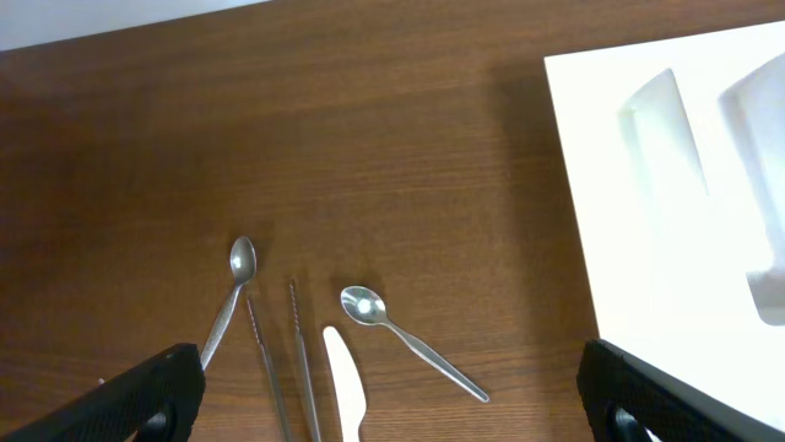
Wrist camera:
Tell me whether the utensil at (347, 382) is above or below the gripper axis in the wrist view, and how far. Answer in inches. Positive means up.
-7.4
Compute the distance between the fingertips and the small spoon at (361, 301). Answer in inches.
9.4
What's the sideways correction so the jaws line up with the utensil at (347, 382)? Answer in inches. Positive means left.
1.5
